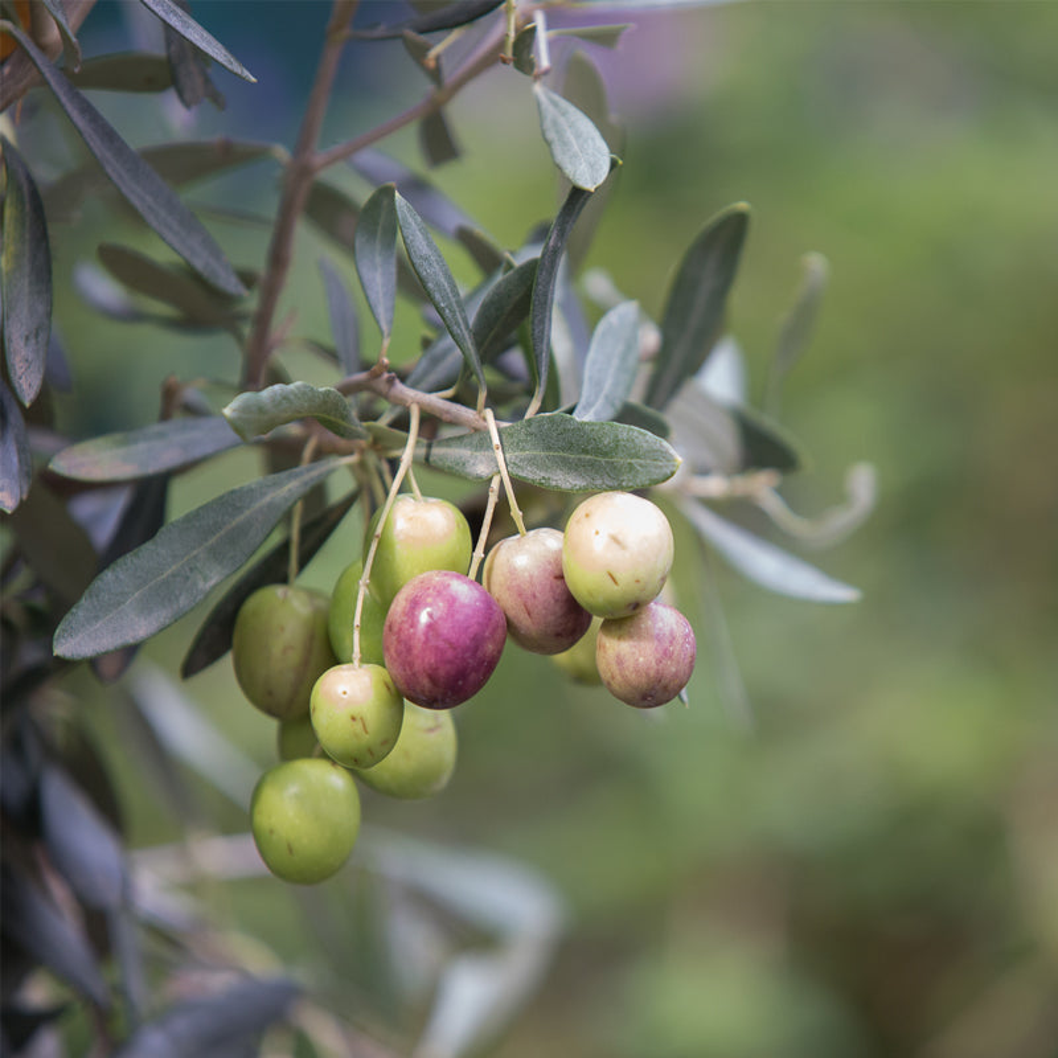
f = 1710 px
How far off is the cluster of olives from whoever took this picture? No need to be exact. Reply in plain English.
Its depth is about 24cm.
Depth check: which is nearer the camera, the purple olive at (442, 639) or the unripe olive at (281, 648)? Reply in plain English.
The purple olive is nearer.
Estimate the camera's range to the olive stem at (380, 527). No need to be exact. Reply in plain English.
It's about 26cm away.
The unripe olive at (281, 648) from the purple olive at (442, 639), distance? No need to be exact. Reply in plain English.
roughly 5cm
Tell me the distance from the viewpoint to the point at (286, 798). No need to be exact. Reply in plain English.
Approximately 27cm.
